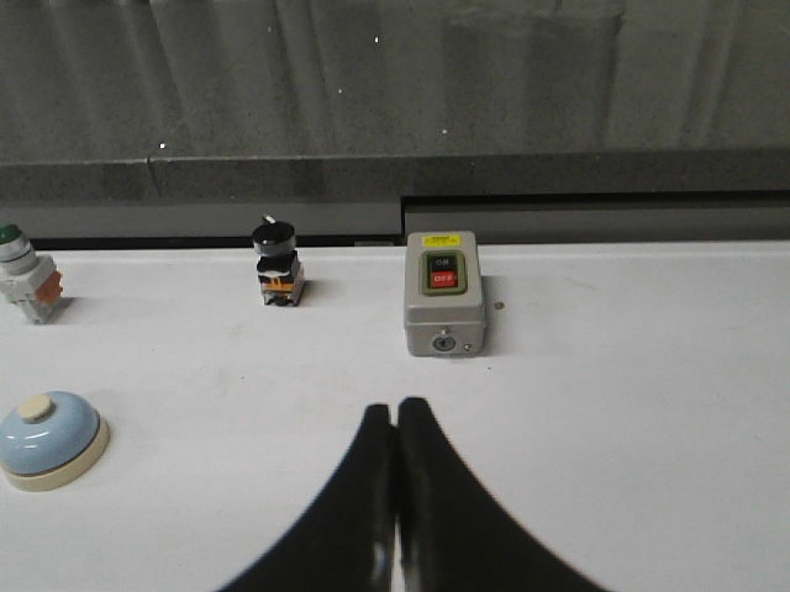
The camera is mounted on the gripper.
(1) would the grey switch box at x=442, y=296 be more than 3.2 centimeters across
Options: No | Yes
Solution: Yes
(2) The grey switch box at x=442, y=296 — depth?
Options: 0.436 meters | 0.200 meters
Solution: 0.436 meters
